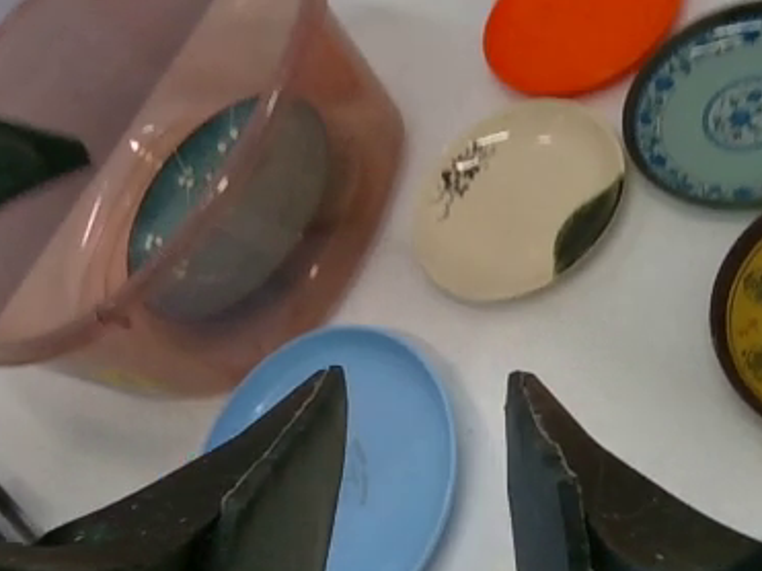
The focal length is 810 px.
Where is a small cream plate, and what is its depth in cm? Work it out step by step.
Pixel: (520, 200)
Endpoints: (425, 271), (611, 131)
Size in pixels = √((611 − 425)² + (271 − 131)²) = 233 px
Real size ≈ 15.1 cm
Distance from the camera = focal length × real size / size in pixels = 810 × 15.1 / 233 = 52.5 cm
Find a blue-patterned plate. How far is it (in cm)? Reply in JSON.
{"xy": [752, 103], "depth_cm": 48.7}
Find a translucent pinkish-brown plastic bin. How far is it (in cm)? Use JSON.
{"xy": [163, 298], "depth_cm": 48.1}
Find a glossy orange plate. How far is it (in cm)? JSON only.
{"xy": [578, 19], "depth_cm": 58.3}
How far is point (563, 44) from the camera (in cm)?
57.9
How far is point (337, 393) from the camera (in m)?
0.14
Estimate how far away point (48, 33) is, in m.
0.71
